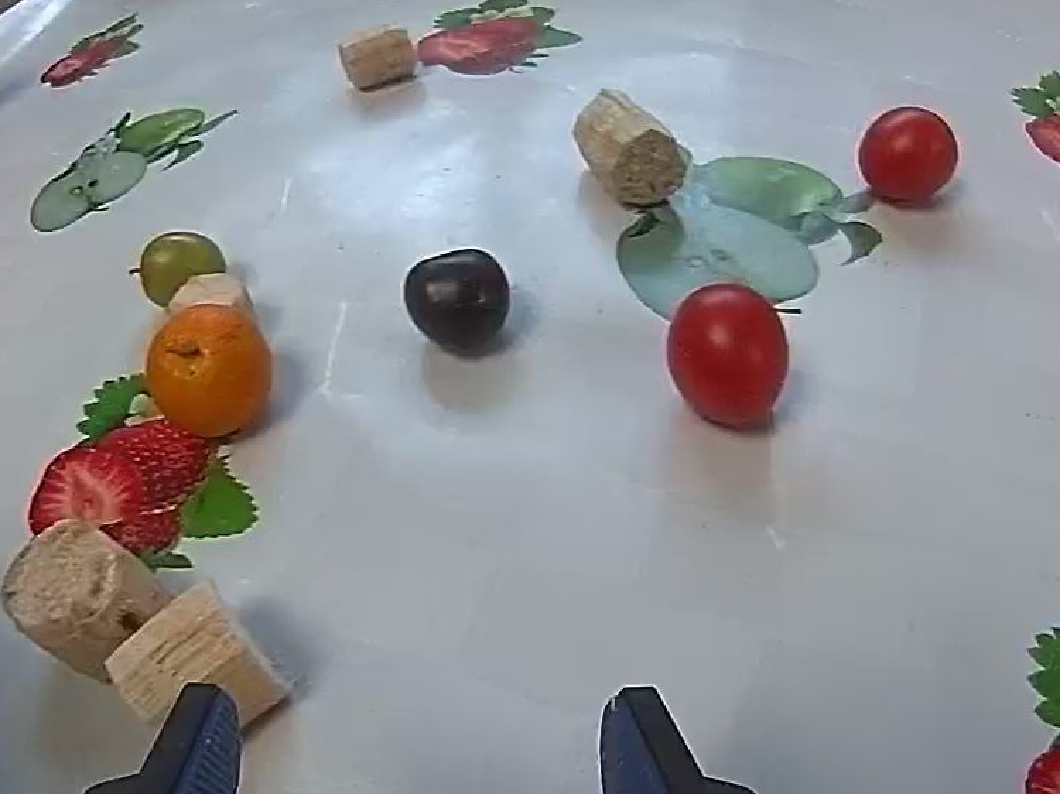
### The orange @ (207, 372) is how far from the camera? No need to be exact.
Approx. 219 millimeters.

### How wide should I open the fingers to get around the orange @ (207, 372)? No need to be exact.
Approx. 34 millimeters.

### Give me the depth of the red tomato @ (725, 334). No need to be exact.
Approx. 188 millimeters.

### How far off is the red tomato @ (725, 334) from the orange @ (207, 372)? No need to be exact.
Approx. 128 millimeters.

